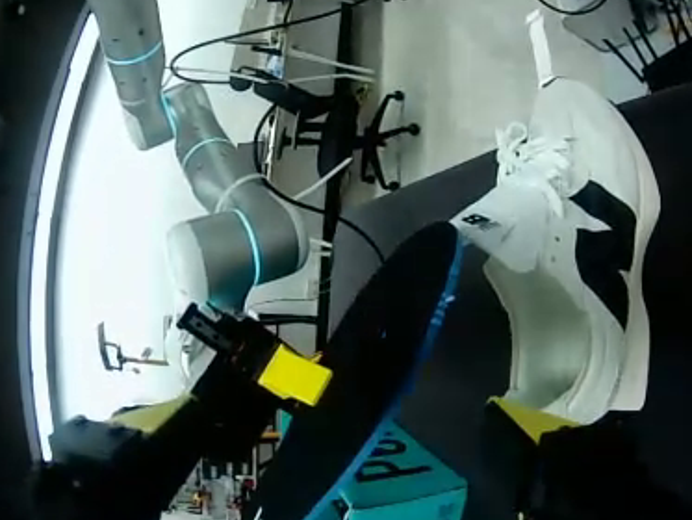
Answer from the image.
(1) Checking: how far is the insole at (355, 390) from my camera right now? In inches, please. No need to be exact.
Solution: 7 in
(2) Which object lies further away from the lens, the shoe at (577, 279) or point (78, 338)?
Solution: point (78, 338)
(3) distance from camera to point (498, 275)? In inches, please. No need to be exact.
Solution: 11 in
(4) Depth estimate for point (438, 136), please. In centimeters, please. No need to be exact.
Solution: 198 cm
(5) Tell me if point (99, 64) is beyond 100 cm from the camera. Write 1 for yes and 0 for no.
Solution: 1
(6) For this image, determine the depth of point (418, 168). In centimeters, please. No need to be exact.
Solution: 219 cm
